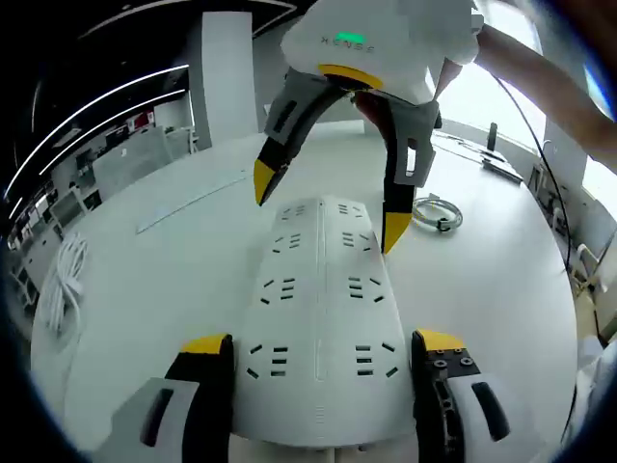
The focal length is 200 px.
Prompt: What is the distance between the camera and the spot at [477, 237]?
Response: Roughly 19.3 cm.

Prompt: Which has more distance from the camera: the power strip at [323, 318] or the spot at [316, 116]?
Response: The spot at [316, 116] is farther.

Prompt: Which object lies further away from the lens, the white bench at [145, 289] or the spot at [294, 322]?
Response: That's the white bench at [145, 289].

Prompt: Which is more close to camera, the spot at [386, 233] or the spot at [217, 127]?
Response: It's the spot at [386, 233].

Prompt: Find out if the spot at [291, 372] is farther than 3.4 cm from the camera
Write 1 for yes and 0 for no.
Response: 1

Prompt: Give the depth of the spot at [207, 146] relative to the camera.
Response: That's 216.5 cm.

